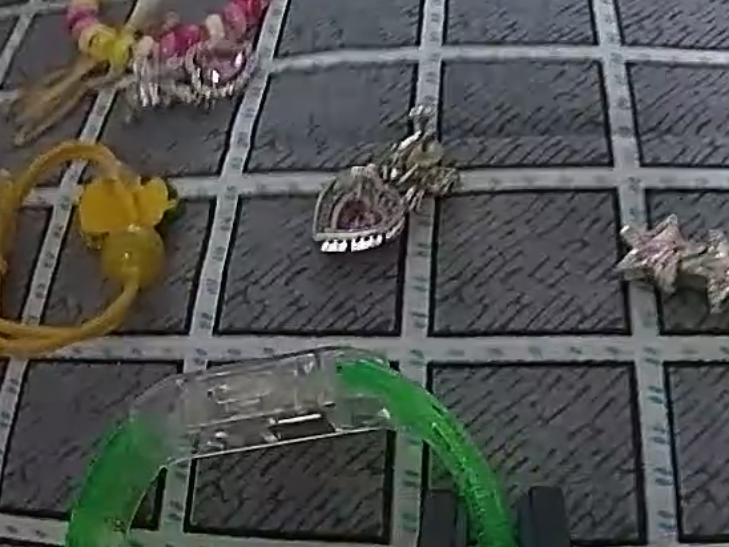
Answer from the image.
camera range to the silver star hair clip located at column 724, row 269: 0.148 meters
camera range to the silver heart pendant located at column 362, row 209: 0.165 meters
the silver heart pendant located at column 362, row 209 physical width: 0.020 meters
